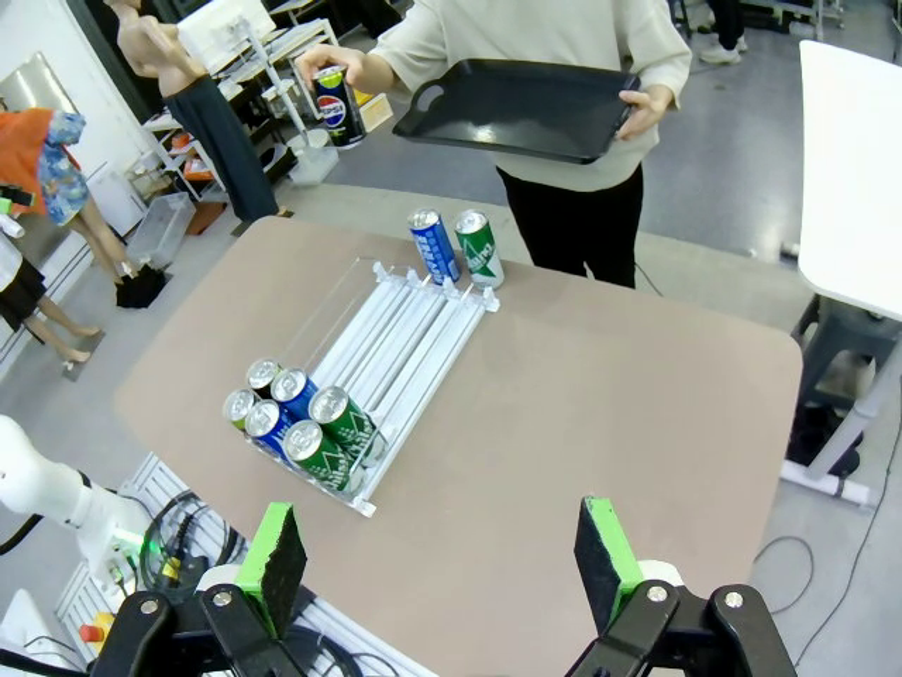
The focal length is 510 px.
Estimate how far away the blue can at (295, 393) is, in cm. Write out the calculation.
True size ≈ 4.6 cm
Endpoints: (285, 407), (308, 378)
Apparent size = sqrt((308 - 285)^2 + (407 - 378)^2) = 37 px
Depth = focal length * true size / apparent size = 510 * 4.6 / 37 = 63.4 cm
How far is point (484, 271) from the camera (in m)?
0.79
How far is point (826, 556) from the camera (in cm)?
114.5
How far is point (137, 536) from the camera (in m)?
0.85
